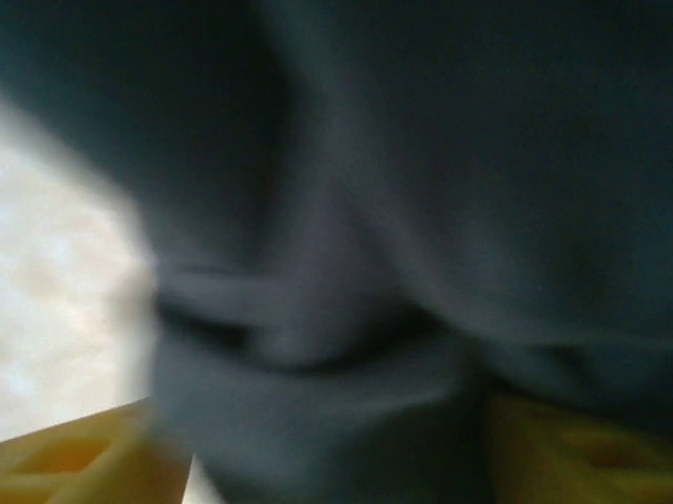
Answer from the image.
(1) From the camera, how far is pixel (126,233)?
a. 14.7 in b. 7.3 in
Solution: b
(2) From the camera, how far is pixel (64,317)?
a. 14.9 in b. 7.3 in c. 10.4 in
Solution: b
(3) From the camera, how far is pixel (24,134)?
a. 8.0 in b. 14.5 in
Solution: a
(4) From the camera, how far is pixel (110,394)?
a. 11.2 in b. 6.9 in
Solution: b
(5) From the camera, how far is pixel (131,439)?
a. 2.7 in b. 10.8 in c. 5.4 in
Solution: a
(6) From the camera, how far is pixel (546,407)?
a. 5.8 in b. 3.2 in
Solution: b
